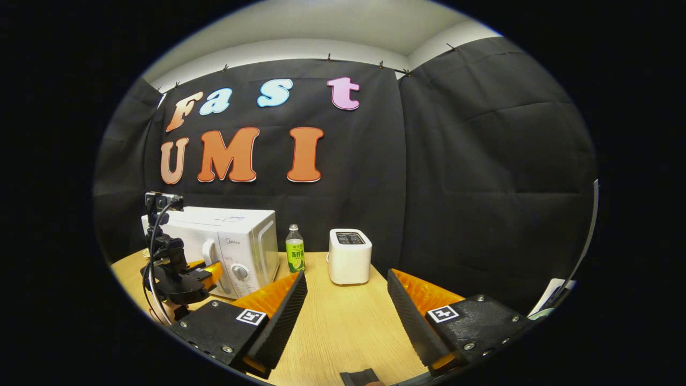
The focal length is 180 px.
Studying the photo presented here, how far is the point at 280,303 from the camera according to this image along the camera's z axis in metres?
0.092

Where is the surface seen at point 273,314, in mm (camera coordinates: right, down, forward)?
(-45, 84, 77)

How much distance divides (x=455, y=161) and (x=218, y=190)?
119.1 cm

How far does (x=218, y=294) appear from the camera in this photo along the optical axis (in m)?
0.304

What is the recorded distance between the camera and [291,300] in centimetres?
10.3

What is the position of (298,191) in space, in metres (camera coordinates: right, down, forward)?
(-0.225, -0.033, 0.806)

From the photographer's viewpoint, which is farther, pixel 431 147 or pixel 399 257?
pixel 399 257

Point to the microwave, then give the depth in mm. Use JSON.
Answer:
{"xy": [235, 241], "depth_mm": 304}

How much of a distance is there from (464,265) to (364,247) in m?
0.505

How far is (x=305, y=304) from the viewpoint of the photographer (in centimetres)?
36.8

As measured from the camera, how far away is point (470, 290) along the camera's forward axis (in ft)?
1.587

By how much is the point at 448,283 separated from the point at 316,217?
0.756m

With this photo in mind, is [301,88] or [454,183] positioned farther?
[301,88]

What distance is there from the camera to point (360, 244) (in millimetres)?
481

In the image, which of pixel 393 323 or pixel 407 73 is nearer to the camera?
pixel 393 323

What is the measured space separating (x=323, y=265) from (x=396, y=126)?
913 mm

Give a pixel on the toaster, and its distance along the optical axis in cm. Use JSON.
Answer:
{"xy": [349, 256], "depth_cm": 46.5}

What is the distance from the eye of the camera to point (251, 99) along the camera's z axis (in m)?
0.716

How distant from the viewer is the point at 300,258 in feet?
1.769

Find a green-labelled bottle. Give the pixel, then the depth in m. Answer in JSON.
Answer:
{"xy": [293, 254], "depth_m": 0.528}
